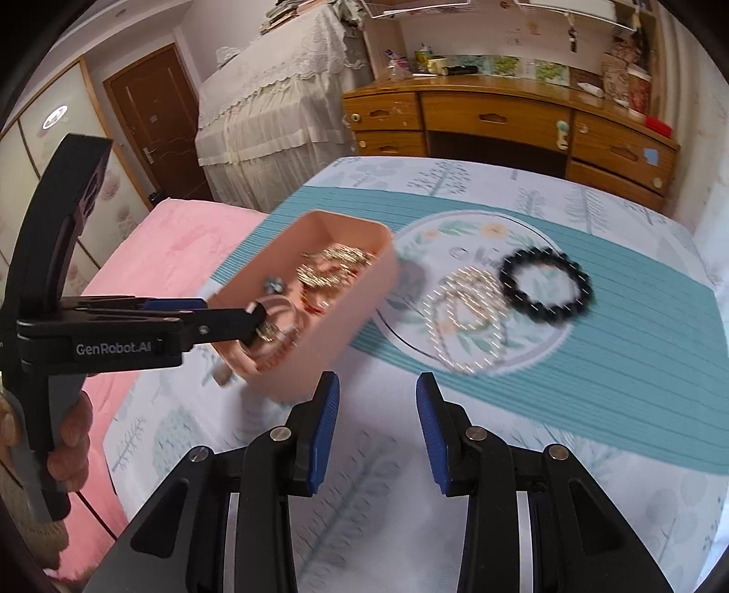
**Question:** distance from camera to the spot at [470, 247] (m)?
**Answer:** The depth is 0.268 m.

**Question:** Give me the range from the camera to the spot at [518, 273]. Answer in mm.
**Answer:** I'd estimate 235 mm.

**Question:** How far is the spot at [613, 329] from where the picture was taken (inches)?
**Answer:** About 6.9 in from the camera.

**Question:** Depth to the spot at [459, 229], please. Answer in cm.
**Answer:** Around 28.8 cm.

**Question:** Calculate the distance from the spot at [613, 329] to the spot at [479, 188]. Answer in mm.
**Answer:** About 251 mm.

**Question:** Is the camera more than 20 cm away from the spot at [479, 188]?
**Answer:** yep

